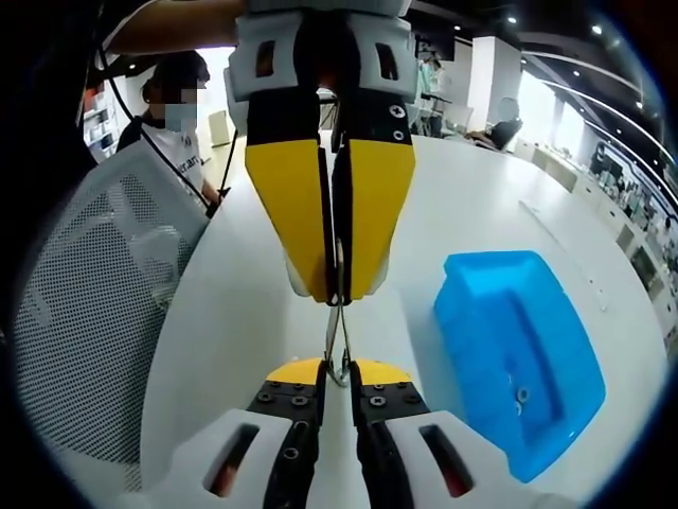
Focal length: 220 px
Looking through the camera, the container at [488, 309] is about one hundred seventy-three millimetres away.
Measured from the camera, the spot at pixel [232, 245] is two hundred thirty-four millimetres away.
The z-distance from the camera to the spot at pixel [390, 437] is forty-eight millimetres.
